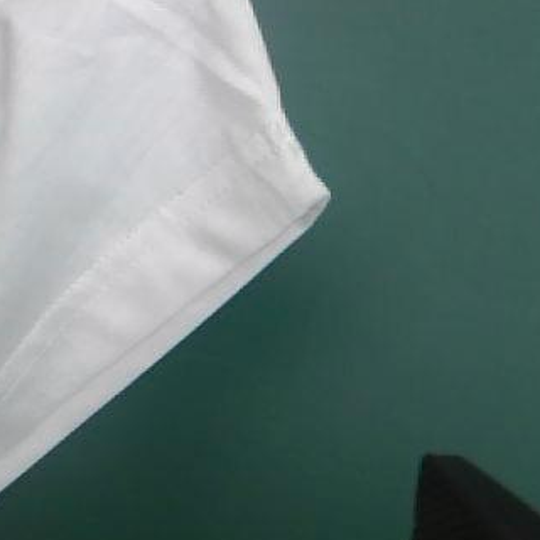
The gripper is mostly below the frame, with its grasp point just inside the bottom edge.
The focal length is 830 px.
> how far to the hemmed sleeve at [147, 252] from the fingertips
10.3 cm.
